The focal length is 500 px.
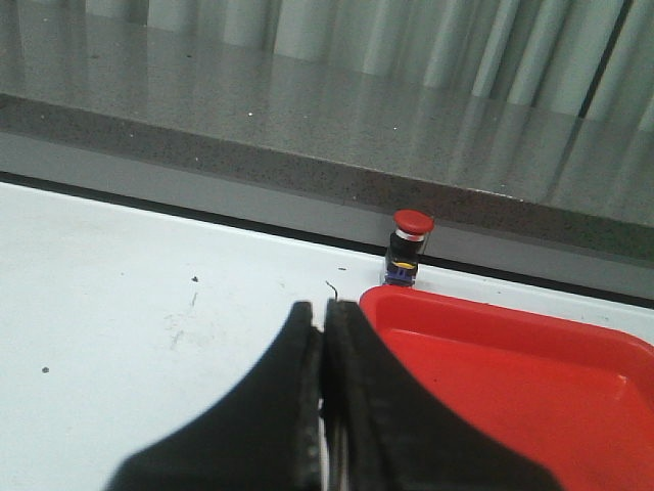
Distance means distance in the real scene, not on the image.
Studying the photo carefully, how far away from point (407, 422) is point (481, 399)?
13.18 inches

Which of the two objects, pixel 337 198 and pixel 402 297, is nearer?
pixel 402 297

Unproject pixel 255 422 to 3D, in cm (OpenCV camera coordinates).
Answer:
(-1.0, 2.7, 6.9)

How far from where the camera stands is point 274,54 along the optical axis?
3.571 feet

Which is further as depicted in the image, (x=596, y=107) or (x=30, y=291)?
(x=596, y=107)

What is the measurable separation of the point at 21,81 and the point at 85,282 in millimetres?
284

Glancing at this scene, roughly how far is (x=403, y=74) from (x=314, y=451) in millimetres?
1130

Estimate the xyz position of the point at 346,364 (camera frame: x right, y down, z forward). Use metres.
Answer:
(0.003, 0.025, 0.090)

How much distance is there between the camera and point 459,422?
7.1cm

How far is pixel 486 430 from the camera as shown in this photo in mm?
345

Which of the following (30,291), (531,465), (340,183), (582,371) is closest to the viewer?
(531,465)

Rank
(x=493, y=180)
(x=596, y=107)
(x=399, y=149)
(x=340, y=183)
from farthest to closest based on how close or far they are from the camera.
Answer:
(x=596, y=107) → (x=399, y=149) → (x=493, y=180) → (x=340, y=183)

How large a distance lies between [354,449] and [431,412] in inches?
0.50

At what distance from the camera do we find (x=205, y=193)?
54.3 centimetres

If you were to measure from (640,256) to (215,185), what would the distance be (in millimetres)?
450

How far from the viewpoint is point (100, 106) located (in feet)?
1.737

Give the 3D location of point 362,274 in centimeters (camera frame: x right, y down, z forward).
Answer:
(3.5, 5.3, 51.1)

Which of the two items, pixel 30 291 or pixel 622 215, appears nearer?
pixel 30 291

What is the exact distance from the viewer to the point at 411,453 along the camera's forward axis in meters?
0.063

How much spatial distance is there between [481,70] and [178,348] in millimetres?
947

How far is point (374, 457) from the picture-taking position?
0.219 feet

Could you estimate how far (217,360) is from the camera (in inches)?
14.18

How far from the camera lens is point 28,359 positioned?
330mm
